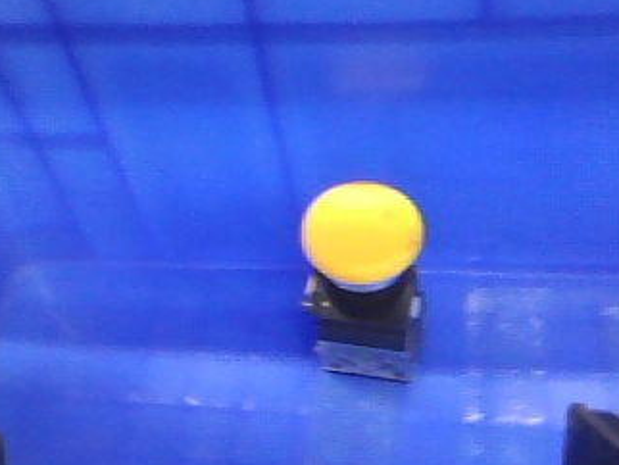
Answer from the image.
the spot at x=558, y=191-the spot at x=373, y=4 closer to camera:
spot at x=373, y=4
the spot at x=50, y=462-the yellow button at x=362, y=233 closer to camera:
yellow button at x=362, y=233
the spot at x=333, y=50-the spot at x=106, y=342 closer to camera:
spot at x=333, y=50
